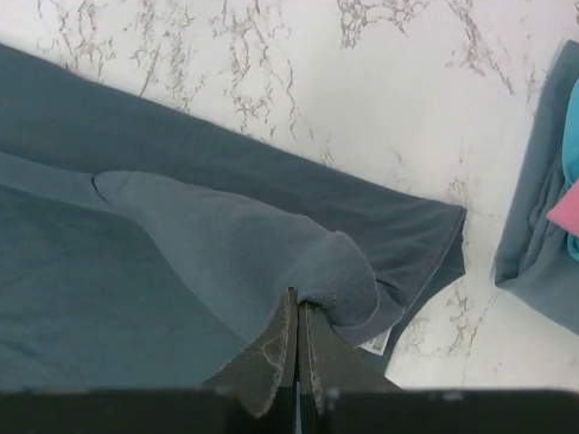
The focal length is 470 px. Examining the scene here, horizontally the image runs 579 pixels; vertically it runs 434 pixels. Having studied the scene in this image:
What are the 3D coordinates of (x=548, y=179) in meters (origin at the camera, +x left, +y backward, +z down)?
(-0.202, -0.354, -0.029)

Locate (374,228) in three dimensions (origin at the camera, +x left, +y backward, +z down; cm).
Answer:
(-6.6, -35.7, 0.9)

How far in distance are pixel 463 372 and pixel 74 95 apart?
15.28 inches

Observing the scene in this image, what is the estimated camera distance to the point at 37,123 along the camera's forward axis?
15.69 inches

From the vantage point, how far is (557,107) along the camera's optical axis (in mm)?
365

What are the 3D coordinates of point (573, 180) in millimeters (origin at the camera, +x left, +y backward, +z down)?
(-205, -326, -26)

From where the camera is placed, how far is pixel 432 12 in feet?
1.302

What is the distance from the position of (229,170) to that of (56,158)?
0.477 feet

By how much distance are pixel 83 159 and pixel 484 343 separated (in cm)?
35.3

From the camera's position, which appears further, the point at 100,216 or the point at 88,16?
the point at 88,16

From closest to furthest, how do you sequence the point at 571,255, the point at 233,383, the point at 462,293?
the point at 233,383, the point at 571,255, the point at 462,293

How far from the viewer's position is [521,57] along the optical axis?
0.385 m

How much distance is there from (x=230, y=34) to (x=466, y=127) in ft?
0.699

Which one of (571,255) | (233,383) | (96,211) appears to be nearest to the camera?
(233,383)

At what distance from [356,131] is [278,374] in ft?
1.049

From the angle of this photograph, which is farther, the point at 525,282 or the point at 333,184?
the point at 333,184

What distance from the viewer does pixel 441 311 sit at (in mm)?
351

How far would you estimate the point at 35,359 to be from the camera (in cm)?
36.1

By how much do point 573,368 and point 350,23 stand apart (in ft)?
1.083

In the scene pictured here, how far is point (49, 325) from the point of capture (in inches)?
14.41

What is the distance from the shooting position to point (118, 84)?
0.402 metres

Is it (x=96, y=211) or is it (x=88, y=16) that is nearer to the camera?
(x=96, y=211)

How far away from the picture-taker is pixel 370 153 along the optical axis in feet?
1.239
